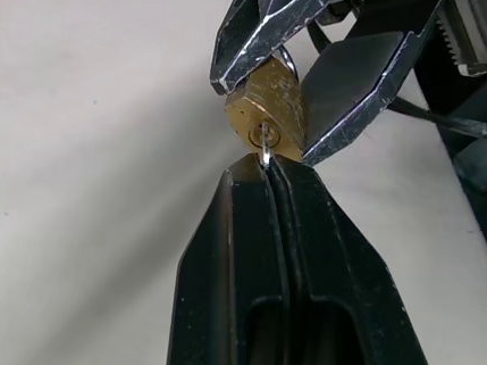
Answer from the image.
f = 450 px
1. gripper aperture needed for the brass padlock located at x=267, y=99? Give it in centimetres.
Around 2.2 centimetres
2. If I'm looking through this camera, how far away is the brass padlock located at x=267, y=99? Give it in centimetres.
Around 10.2 centimetres
